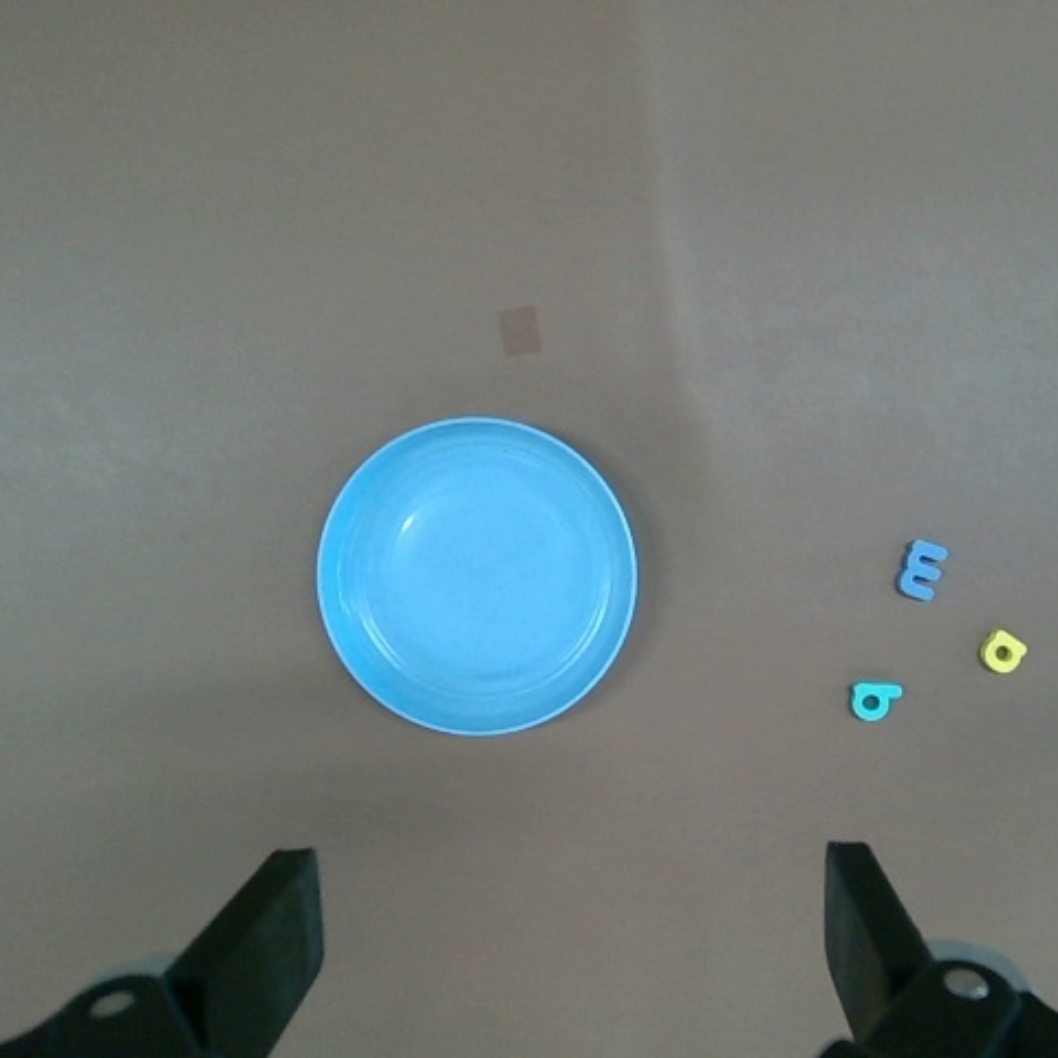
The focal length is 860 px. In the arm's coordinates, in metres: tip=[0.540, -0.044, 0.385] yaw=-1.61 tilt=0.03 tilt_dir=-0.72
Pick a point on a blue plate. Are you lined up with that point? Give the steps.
Blue plate: pixel (479, 563)
Spot straight below the gripper: (604, 598)
Gap right in the image ≈ -0.080 m
Gap up in the image ≈ 0.023 m
Image right, in the arm's axes = (cos(yaw), sin(yaw)) = (cos(-1.61), sin(-1.61)) = (-0.039, -0.999)
Image up, in the arm's axes = (-sin(yaw), cos(yaw)) = (0.999, -0.039)
Move = gap right * image right + gap up * image up = -0.080 * (-0.039, -0.999) + 0.023 * (0.999, -0.039) = (0.026, 0.079) m
New position = tip + move = (0.540, -0.044) + (0.026, 0.079) = (0.566, 0.035) m
Length of the move = sqrt(0.026^2 + 0.079^2) = 0.083 m
Lined up (within 0.02 m)? 0.083 >= 0.02, so no
